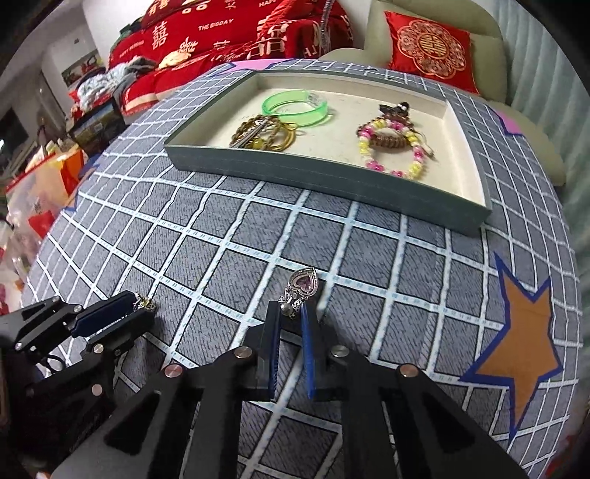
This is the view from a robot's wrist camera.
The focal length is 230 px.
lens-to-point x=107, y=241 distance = 17.8 centimeters
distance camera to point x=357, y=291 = 13.3 centimeters
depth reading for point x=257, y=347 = 8.4 centimeters
